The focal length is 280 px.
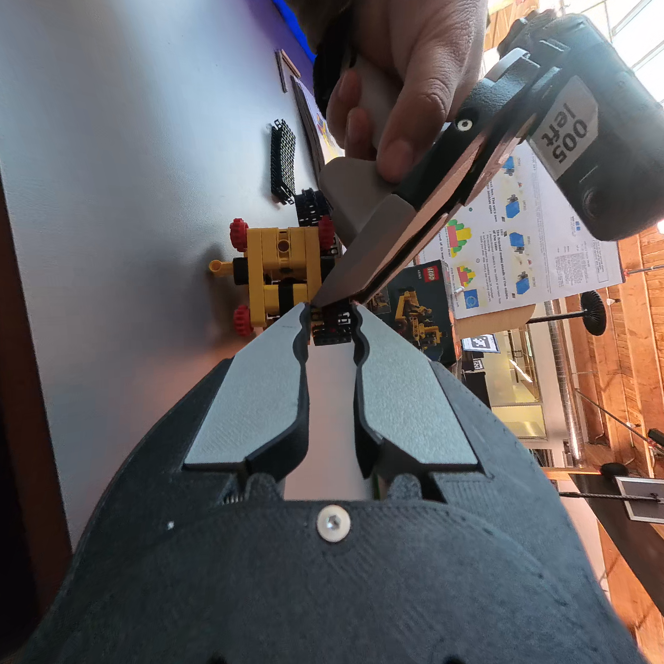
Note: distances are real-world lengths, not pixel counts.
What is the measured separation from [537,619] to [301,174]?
340mm

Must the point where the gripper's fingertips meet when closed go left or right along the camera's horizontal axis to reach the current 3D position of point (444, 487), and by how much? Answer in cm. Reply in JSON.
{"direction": "right", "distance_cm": 2.4}

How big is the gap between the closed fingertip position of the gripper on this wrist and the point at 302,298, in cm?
1.7

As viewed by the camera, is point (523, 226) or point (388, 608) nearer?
point (388, 608)

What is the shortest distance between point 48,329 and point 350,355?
28.3 cm

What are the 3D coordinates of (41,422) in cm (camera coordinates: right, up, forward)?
(-9.6, -3.0, 9.2)

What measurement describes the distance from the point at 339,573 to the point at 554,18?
24.5 cm

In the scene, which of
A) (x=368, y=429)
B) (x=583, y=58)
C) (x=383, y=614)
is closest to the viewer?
(x=383, y=614)

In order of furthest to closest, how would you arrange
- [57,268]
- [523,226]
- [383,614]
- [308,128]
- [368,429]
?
[523,226], [308,128], [57,268], [368,429], [383,614]

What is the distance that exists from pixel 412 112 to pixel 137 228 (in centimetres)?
13.6

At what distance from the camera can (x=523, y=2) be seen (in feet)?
14.144

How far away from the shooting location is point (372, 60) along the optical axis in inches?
6.13

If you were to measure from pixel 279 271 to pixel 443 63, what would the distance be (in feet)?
0.396

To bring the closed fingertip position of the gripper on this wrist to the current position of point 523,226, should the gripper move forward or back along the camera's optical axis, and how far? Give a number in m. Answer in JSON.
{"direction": "forward", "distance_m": 0.332}

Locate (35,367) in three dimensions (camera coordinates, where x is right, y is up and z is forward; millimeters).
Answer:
(-99, -12, 93)

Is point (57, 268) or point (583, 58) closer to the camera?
point (57, 268)

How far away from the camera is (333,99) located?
0.163 m

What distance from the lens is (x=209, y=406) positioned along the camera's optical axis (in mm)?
77

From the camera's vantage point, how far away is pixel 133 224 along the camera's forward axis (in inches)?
5.04

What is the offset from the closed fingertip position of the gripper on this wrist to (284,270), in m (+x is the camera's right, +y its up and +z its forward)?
(-0.027, 0.021, 0.005)

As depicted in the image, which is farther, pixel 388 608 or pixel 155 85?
pixel 155 85

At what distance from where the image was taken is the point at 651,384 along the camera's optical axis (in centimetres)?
426.5

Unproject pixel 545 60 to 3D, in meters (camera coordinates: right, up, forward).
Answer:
(0.096, 0.122, 0.125)

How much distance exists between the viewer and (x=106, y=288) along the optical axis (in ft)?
0.374

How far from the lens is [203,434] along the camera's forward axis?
70mm

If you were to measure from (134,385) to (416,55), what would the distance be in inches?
7.61

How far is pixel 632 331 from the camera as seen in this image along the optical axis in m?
4.333
